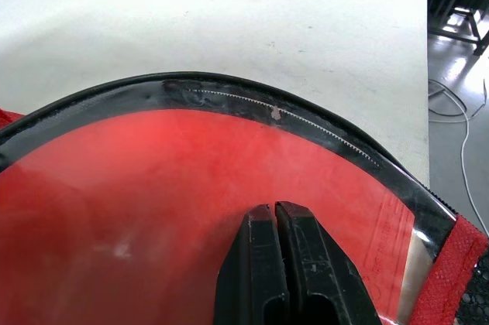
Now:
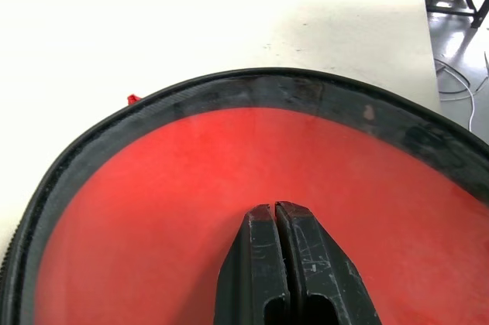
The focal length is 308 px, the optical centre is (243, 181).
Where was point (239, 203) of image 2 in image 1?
[240, 195]
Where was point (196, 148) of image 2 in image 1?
[203, 138]
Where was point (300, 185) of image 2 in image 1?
[301, 184]
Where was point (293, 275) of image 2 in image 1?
on the gripper
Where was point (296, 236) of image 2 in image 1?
on the gripper
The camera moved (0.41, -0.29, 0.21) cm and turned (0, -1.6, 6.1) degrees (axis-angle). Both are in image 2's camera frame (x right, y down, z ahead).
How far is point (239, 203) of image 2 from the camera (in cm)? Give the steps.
In image 1: (240, 195)
Lens distortion: small
With the camera's turn undone = (240, 195) rotated by (0, 1.6, -6.1) degrees = (250, 195)
Shift in x = 250 - 239 = 11 px
Pixels from centre = 250 - 243 = 7 px
Depth = (focal length · move right - pixels from centre · move ahead) / shift = (308 · 0.41 - 7 · 0.21) / 11 = (126.28 - 1.47) / 11 = 124.81 / 11 = 11.3 cm
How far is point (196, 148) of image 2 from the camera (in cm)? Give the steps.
In image 1: (203, 138)
Lens distortion: small
With the camera's turn undone = (203, 138) rotated by (0, 1.6, -6.1) degrees = (207, 142)
Shift in x = 207 - 196 = 11 px
Pixels from centre = 207 - 243 = -36 px
Depth = (focal length · move right - pixels from centre · move ahead) / shift = (308 · 0.41 - (-36) · 0.21) / 11 = (126.28 - (-7.56)) / 11 = 133.84 / 11 = 12.2 cm
